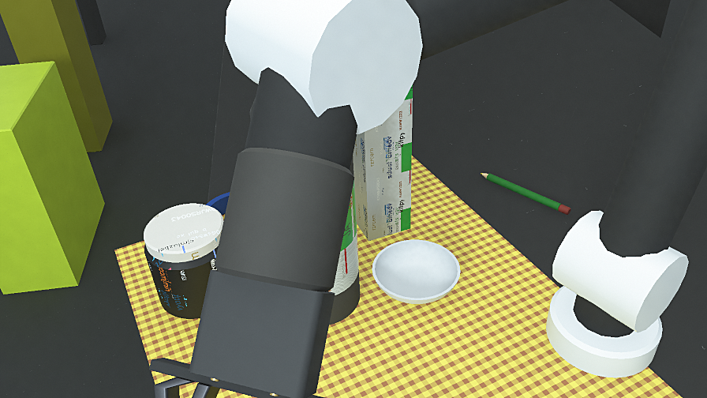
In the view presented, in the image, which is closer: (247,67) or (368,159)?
(247,67)

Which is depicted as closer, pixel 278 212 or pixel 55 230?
pixel 278 212

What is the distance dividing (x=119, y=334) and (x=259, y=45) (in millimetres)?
1721

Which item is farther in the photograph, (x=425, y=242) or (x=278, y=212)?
(x=425, y=242)

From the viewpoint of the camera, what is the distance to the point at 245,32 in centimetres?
34.7

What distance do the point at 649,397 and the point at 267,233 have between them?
1.418 feet

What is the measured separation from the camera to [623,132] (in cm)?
93.1

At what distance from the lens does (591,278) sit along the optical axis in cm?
54.7

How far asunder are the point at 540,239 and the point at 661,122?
278 mm

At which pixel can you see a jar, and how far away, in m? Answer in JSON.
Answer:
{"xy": [183, 256], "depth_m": 0.611}

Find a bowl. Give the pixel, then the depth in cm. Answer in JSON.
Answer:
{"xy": [416, 271], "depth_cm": 70.5}

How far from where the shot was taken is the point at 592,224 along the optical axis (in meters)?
0.56

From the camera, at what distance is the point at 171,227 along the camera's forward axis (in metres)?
0.64

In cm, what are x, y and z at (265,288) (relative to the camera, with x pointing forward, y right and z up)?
(32.8, -4.6, -4.7)

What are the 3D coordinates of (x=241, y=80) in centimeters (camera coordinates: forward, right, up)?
(112.9, -20.2, 21.5)

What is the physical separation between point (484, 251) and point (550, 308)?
0.433ft

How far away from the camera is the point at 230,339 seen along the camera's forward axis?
32.8 cm

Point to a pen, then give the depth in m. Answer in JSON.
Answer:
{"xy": [527, 193], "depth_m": 0.807}

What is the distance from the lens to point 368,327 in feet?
2.12

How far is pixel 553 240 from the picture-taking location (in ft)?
2.44
